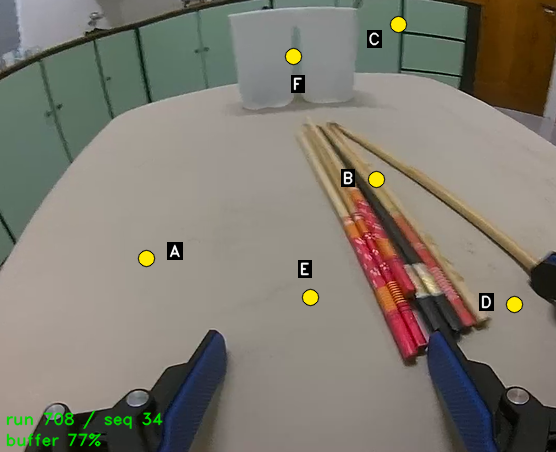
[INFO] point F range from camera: 13 in
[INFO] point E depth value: 6 in
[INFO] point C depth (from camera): 56 in
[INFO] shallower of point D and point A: Point D
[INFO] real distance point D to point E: 4 in
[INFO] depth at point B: 8 in
